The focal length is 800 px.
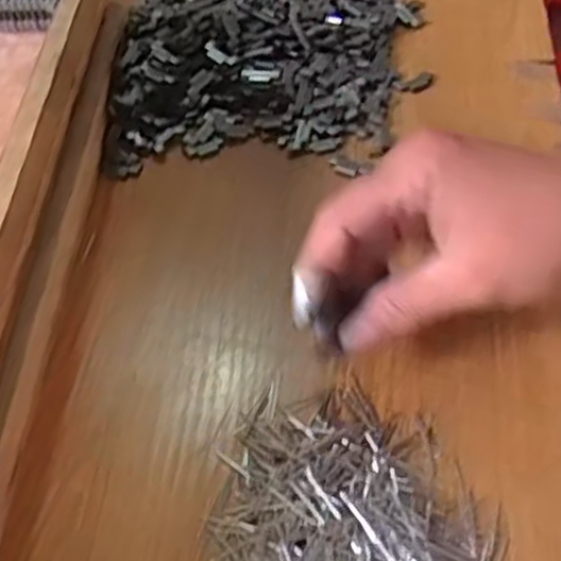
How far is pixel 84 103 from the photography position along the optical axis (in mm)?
396

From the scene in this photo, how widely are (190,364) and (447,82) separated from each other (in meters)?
0.235

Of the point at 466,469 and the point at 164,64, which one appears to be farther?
the point at 164,64

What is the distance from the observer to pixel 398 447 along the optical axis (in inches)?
12.66

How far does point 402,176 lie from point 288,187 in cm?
14.3

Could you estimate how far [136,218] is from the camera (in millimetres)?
410

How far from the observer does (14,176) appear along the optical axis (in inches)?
11.81

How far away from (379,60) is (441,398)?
224mm

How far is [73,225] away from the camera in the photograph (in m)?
0.371

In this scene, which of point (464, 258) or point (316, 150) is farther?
point (316, 150)

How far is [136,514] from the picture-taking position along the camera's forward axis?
1.017 ft

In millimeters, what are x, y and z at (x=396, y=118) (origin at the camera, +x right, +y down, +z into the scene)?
(65, -91, 447)

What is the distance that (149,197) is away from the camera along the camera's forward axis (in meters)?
0.419

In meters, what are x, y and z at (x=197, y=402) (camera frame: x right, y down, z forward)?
(-0.036, 0.052, 0.341)

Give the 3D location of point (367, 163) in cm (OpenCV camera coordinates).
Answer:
(4.5, -6.2, 42.2)

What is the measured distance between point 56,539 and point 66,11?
23.9 cm

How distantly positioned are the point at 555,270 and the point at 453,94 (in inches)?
7.93

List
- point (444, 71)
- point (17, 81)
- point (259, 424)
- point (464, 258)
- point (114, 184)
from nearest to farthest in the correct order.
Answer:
point (464, 258), point (259, 424), point (17, 81), point (114, 184), point (444, 71)

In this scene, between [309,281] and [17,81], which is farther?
[17,81]

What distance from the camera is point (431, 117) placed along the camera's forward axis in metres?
0.452

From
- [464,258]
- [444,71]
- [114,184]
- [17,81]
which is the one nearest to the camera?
[464,258]

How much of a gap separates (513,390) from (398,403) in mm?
47

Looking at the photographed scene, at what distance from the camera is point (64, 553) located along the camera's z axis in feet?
0.974
